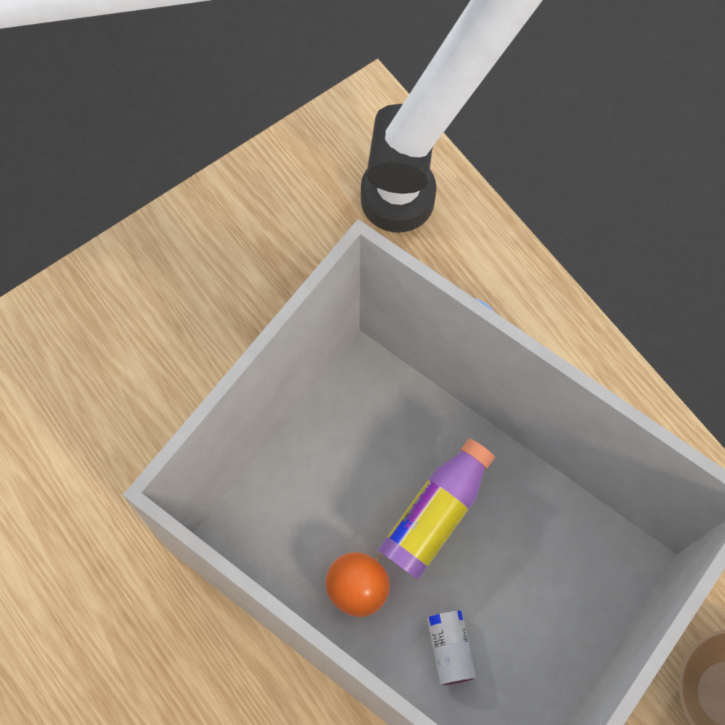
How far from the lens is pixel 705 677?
1040mm

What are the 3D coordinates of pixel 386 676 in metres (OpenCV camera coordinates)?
(0.022, 0.288, 1.040)

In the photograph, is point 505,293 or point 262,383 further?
point 505,293

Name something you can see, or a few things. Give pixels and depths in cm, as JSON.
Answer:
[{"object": "bottle", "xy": [437, 510], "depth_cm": 101.8}]

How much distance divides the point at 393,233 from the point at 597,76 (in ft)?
4.379

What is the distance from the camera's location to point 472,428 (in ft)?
3.683

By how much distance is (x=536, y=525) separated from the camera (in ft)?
3.573

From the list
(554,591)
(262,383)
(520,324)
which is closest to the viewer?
(262,383)

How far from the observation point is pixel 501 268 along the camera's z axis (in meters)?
1.186

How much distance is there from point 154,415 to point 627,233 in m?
1.366

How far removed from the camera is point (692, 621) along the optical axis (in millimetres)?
1061

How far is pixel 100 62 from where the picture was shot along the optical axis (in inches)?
93.37

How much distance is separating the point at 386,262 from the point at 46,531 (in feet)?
1.393

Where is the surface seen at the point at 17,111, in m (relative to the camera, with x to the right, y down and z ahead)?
(-0.710, -0.516, 2.330)

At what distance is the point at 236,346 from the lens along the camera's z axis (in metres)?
1.154

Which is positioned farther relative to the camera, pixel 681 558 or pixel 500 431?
pixel 500 431

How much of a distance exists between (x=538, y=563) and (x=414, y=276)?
316 millimetres

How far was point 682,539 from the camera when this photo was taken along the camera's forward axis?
103.7cm
